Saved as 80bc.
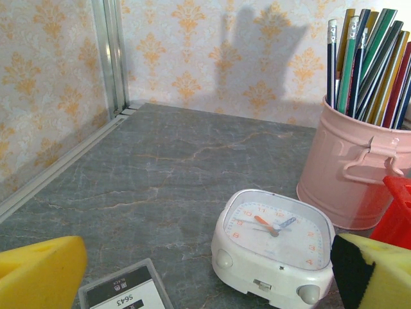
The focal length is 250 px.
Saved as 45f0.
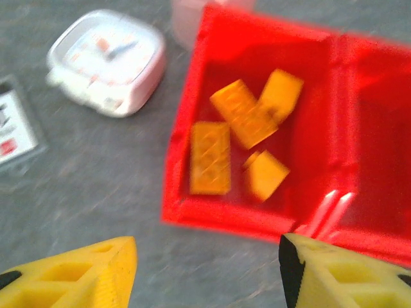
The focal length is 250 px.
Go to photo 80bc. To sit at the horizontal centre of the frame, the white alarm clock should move left.
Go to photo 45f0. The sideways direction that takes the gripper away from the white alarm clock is right.
